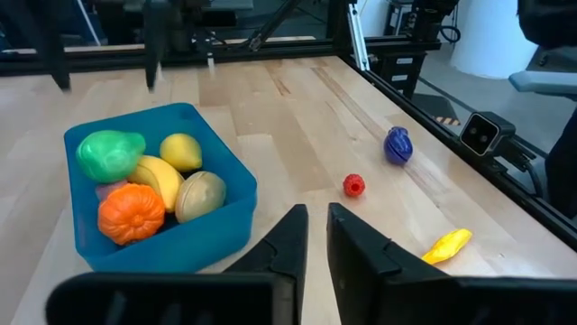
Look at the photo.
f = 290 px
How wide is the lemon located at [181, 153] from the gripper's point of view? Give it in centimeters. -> Approximately 4.3 centimeters
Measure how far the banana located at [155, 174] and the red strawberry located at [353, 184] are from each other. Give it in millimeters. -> Approximately 198 millimeters
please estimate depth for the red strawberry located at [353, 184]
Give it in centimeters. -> Approximately 30.6 centimeters
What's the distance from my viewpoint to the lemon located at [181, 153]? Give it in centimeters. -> Approximately 30.4 centimeters
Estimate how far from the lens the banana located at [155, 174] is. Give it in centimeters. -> Approximately 28.0 centimeters
